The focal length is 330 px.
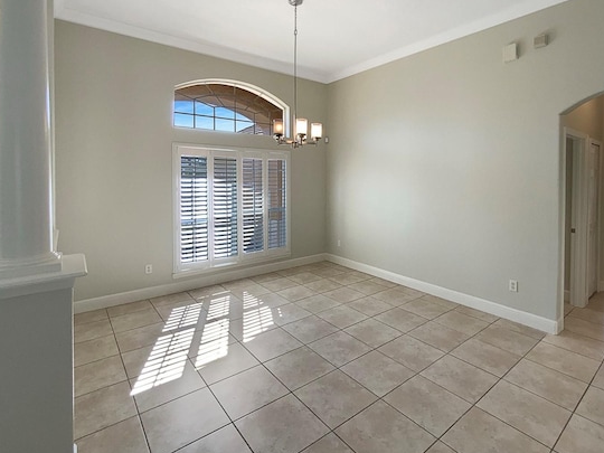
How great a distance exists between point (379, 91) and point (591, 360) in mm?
4319

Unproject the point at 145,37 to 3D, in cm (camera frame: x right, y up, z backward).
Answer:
(-195, 238, -442)

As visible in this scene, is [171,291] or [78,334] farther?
[171,291]

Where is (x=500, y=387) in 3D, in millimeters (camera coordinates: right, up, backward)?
(1551, -1256, -2413)

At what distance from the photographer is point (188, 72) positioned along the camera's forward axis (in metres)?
4.77

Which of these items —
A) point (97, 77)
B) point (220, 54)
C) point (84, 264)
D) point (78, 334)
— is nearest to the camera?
point (84, 264)

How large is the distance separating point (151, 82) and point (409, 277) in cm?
445

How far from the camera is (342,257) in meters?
6.14

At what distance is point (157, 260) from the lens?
466 centimetres

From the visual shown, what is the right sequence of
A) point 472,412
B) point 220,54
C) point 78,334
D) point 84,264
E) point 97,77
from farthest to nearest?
point 220,54, point 97,77, point 78,334, point 472,412, point 84,264

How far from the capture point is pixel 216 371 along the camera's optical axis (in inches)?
110

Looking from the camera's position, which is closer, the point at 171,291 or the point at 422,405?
the point at 422,405

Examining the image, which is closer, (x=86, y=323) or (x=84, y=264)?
(x=84, y=264)

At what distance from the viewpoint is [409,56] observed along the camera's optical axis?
15.3ft

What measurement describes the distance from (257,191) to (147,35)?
97.1 inches

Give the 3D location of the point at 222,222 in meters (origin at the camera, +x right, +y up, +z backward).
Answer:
(-1.21, 0.06, -5.14)

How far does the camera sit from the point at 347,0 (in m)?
3.52

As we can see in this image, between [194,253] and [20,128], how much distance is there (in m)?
3.41

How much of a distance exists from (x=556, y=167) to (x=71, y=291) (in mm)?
4124

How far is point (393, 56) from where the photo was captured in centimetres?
488

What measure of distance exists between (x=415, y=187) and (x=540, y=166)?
1.61m

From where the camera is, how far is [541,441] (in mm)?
1873

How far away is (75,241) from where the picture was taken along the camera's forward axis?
13.4 ft
